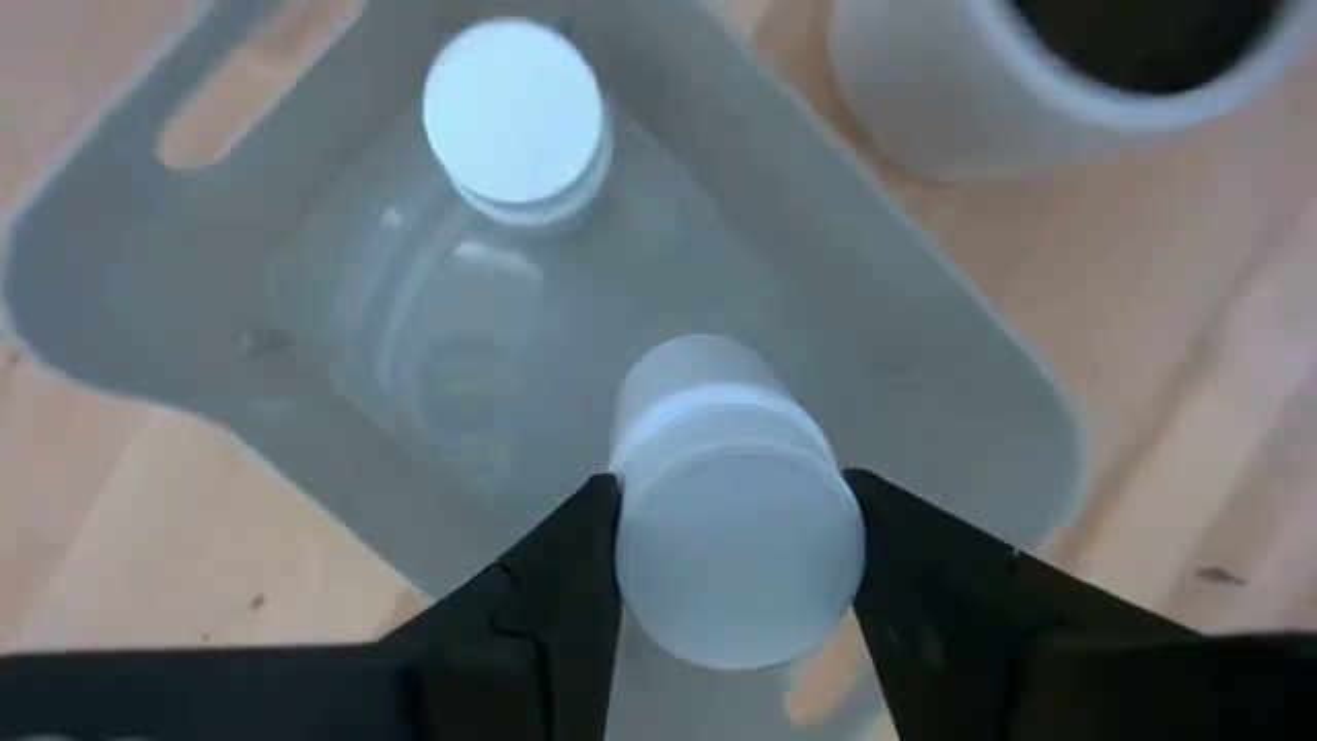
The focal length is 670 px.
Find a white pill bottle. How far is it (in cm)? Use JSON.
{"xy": [731, 515], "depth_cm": 9.3}
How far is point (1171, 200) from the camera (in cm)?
22.6
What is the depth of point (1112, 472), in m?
0.234
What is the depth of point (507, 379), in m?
0.208
